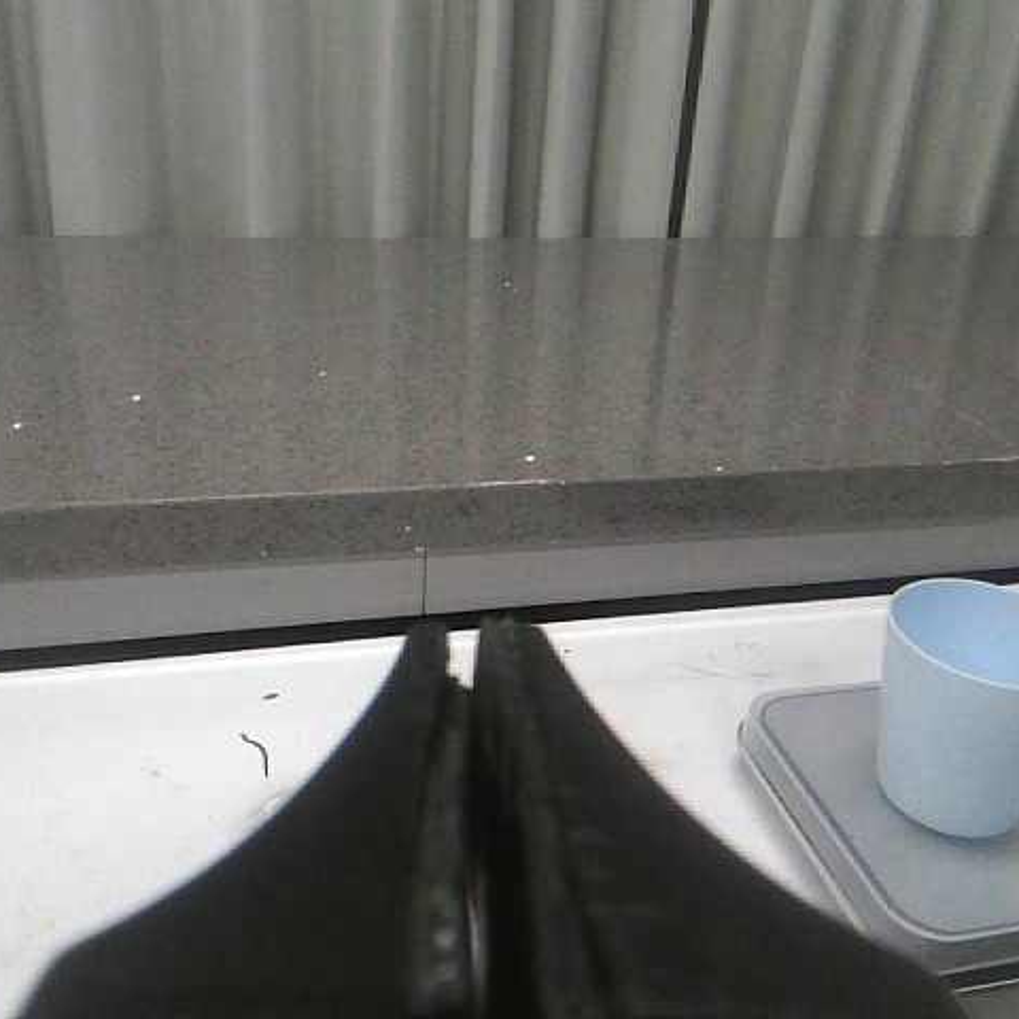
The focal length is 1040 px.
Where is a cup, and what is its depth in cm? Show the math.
Pixel: (996, 710)
Endpoints: (968, 834), (999, 586)
Span in pixels = √((999 - 968)² + (834 - 586)²) = 250 px
Real span ≈ 10.1 cm
Distance from the camera = focal length · real span / span in pixels = 1040 · 10.1 / 250 = 42.0 cm
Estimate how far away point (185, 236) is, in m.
1.131
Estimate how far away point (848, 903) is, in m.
0.408
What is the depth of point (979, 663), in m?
0.432
